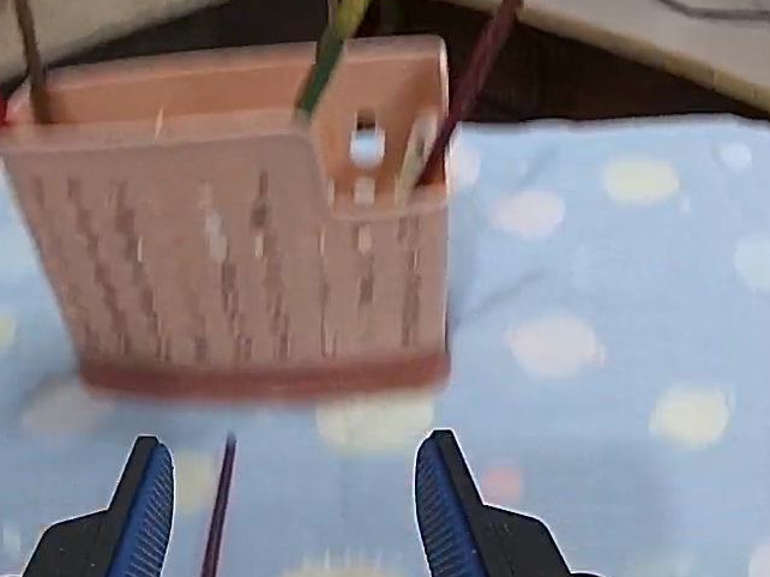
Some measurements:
If x were measured rightward from the left edge, which of the blue dotted cloth at 705,370 and the image centre would have the higher x, the object or the centre? the object
From the middle of the image, which direction, left or right, should a sideways sweep go so that it reaches the border having never met the pink perforated holder at 226,245? right
